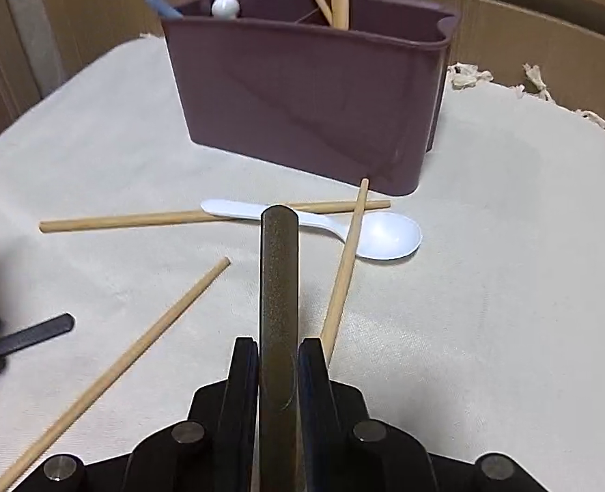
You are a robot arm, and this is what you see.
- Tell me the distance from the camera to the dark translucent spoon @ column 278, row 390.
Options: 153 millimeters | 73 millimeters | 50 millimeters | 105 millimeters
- 105 millimeters
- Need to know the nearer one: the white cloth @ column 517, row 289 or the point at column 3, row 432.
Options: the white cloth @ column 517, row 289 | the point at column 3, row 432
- the point at column 3, row 432
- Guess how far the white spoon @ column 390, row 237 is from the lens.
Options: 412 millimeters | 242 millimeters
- 242 millimeters
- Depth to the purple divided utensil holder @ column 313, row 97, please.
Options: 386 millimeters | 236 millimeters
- 236 millimeters
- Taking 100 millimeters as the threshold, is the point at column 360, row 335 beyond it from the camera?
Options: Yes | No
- Yes
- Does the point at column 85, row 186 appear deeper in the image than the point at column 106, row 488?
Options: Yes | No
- Yes
